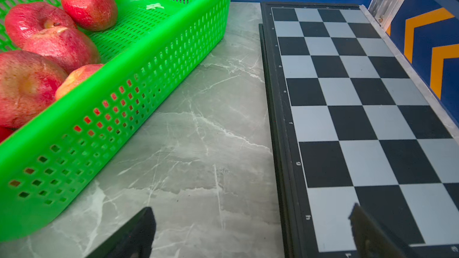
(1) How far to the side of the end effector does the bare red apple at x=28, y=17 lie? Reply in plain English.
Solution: The lateral move that lines the hand up with the bare red apple at x=28, y=17 is 25.0 cm left.
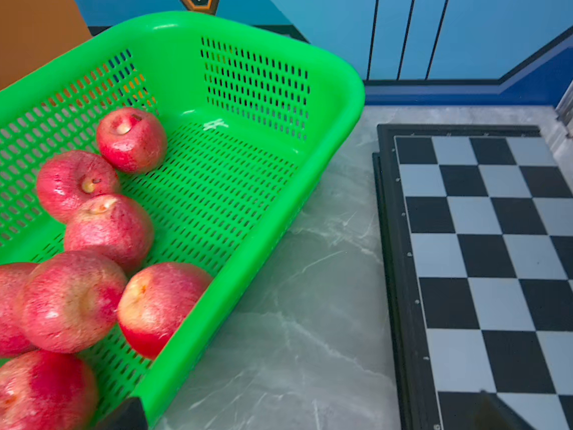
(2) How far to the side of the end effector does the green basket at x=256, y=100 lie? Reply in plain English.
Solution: The lateral move that lines the hand up with the green basket at x=256, y=100 is 6.1 cm left.
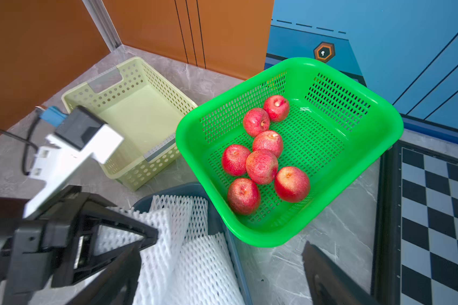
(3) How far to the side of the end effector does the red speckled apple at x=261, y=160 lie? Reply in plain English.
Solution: The lateral move that lines the hand up with the red speckled apple at x=261, y=160 is 6.5 cm right.
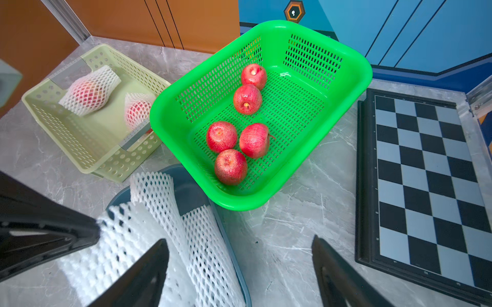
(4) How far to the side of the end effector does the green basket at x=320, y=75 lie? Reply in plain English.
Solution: The lateral move that lines the hand up with the green basket at x=320, y=75 is 18.2 cm right.
